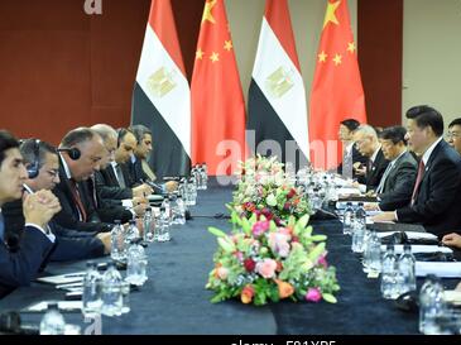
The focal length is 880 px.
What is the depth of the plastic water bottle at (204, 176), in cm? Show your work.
Opposite edges: (203, 163), (204, 190)
Real size: about 24.0 cm
Size in pixels = sqrt((204 - 203)^2 + (190 - 163)^2) = 27 px
Distance = focal length * real size / size in pixels = 880 * 24.0 / 27 = 782.2 cm
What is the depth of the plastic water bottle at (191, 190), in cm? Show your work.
Opposite edges: (191, 178), (192, 206)
Real size: about 20.6 cm
Size in pixels = sqrt((192 - 191)^2 + (206 - 178)^2) = 28 px
Distance = focal length * real size / size in pixels = 880 * 20.6 / 28 = 647.4 cm
